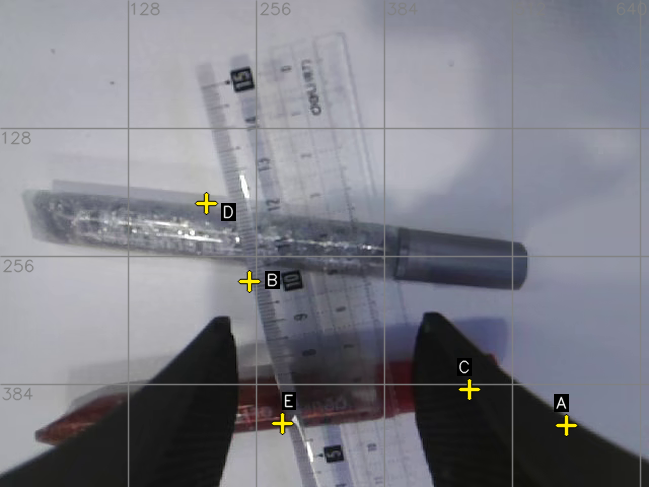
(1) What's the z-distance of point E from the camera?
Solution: 137 mm.
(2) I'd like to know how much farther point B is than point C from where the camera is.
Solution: 58 mm.
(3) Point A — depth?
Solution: 73 mm.
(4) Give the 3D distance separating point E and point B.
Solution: 40 mm.
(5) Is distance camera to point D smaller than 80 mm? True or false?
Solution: False.
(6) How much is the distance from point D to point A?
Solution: 99 mm.
